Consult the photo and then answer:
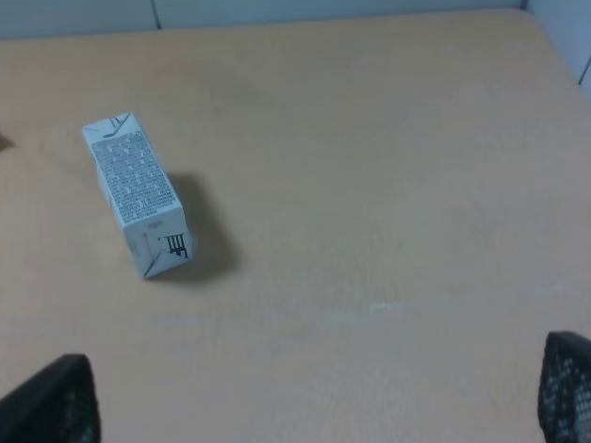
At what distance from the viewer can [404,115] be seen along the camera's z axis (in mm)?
557

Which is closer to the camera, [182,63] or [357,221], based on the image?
[357,221]

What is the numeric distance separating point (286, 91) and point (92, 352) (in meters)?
0.324

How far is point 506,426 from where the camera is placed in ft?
1.160

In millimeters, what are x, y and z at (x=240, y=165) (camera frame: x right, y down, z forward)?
(-49, -51, 512)

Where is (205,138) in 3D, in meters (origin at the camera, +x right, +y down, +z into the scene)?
(-0.085, -0.079, 0.538)

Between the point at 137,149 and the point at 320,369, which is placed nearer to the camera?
the point at 320,369

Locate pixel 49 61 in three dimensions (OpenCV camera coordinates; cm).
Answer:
(-26.7, -17.3, 62.3)

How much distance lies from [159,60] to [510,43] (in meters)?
0.386

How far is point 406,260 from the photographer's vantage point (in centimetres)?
43.9

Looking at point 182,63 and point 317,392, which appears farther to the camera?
point 182,63

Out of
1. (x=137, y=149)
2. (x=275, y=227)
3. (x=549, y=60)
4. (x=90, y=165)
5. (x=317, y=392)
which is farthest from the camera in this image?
(x=549, y=60)

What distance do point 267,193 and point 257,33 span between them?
0.848 ft

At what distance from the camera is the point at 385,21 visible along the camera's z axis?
0.674 meters

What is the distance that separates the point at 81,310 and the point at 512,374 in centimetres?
30.1

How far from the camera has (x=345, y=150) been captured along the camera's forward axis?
0.524 meters

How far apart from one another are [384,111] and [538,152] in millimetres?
146

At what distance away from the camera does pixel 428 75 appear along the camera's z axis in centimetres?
60.0

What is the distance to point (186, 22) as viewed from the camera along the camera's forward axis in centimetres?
65.9

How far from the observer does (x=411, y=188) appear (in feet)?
1.608

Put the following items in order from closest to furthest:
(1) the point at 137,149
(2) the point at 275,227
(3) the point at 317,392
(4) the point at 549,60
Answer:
(3) the point at 317,392
(1) the point at 137,149
(2) the point at 275,227
(4) the point at 549,60

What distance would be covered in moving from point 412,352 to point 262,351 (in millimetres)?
102

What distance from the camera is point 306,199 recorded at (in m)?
0.483
